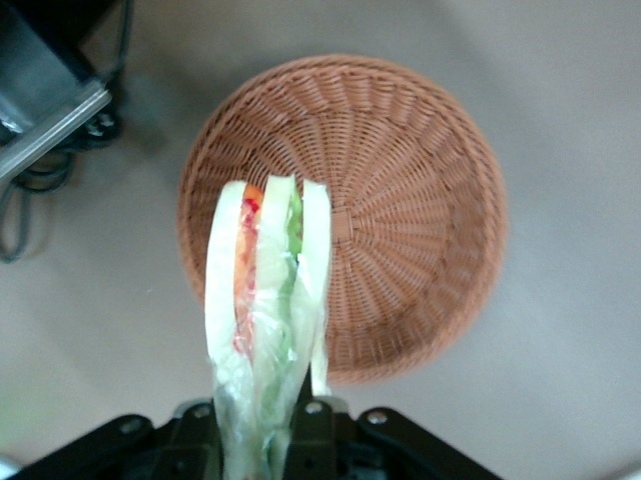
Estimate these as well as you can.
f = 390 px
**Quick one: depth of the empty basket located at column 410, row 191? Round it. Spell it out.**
thirty-six centimetres

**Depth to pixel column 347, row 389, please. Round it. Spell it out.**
forty-two centimetres

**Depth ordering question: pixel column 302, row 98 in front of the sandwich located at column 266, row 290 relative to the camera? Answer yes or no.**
no

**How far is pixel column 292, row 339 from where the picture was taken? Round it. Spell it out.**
thirteen centimetres

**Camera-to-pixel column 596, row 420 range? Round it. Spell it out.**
thirty-nine centimetres

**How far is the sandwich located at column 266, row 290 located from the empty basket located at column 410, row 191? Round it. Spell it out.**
twenty-six centimetres

